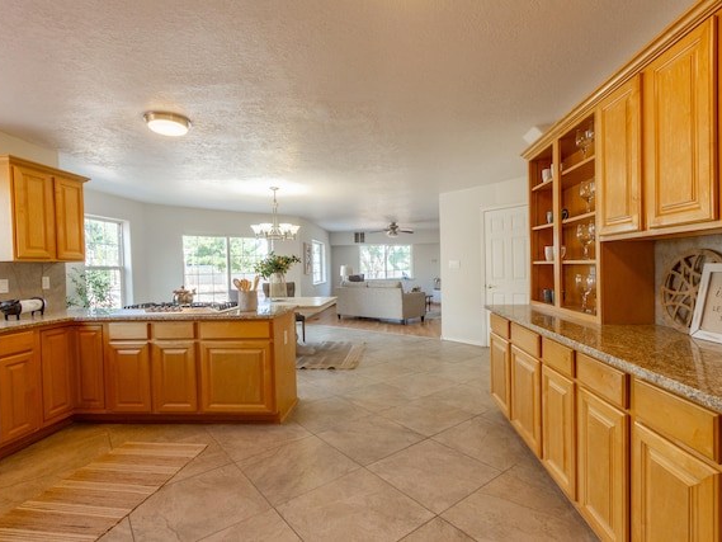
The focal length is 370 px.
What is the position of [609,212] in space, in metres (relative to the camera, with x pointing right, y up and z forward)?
(1.36, 0.32, 1.97)

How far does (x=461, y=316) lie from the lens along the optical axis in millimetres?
5685

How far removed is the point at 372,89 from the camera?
2.38m

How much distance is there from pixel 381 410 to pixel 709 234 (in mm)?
2492

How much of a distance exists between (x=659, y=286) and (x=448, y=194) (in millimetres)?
3915

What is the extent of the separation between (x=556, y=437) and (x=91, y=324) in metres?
3.37

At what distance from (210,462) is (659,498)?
2339mm

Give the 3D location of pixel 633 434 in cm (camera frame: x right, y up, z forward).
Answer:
(99, -59, 131)

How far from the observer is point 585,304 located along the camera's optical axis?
8.25 feet

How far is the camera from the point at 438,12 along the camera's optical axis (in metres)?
1.66

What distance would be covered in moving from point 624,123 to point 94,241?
6.38 metres

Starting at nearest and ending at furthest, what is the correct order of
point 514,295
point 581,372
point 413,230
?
1. point 581,372
2. point 514,295
3. point 413,230

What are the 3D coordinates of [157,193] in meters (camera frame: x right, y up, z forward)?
(-3.07, 1.17, 5.60)

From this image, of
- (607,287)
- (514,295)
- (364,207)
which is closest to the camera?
(607,287)

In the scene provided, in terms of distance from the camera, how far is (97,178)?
4.64m

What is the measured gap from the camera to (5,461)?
8.05 feet

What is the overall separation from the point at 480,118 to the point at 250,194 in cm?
396

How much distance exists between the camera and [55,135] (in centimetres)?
312

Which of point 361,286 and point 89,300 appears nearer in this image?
point 89,300

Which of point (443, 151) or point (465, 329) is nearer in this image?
point (443, 151)

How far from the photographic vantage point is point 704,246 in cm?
175

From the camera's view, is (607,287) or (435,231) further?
(435,231)

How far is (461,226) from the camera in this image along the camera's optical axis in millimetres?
5603
